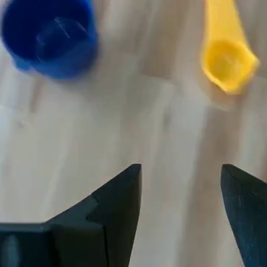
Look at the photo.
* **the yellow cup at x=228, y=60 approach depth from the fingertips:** 7.2 in
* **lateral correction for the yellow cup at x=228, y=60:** Right
